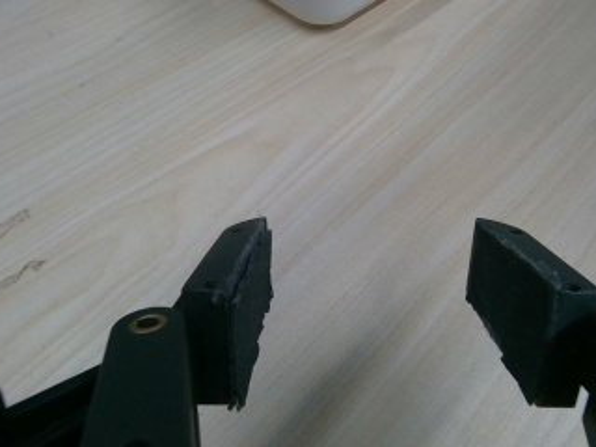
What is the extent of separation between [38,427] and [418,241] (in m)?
0.138

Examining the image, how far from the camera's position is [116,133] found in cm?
20.5

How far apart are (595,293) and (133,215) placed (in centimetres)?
16.9

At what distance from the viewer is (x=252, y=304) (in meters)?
0.085

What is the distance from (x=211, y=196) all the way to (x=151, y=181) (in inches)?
1.14

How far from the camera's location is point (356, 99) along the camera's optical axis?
0.686 feet

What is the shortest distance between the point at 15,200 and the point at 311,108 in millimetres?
140

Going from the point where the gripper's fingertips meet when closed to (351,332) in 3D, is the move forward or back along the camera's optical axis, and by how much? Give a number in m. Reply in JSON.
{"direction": "forward", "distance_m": 0.037}

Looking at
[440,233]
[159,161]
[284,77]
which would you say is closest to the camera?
[440,233]

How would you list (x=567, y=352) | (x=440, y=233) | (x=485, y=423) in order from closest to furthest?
(x=567, y=352), (x=485, y=423), (x=440, y=233)

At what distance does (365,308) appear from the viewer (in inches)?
6.05

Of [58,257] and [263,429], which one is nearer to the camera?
[263,429]

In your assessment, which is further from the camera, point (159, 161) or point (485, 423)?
point (159, 161)

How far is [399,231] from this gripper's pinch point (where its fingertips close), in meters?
0.062

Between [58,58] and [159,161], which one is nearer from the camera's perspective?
[159,161]

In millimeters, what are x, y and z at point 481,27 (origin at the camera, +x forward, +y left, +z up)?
(236, -112, 120)

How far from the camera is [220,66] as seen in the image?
0.743 ft

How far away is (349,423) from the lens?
13.4cm

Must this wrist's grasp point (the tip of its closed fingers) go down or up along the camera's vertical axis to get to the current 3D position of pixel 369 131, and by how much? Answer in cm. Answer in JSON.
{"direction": "up", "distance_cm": 5.3}

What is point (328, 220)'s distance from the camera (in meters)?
0.174

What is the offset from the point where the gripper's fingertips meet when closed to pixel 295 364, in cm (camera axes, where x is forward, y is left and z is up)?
(3.3, 2.1, -4.3)

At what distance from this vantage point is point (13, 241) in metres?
0.177

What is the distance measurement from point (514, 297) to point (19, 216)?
0.636 feet

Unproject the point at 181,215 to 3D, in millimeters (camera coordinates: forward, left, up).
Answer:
(179, 50, 4)

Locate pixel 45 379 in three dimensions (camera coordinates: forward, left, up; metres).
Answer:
(0.148, 0.087, -0.054)

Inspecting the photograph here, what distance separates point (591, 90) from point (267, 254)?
0.700 ft

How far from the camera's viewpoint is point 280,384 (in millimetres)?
142
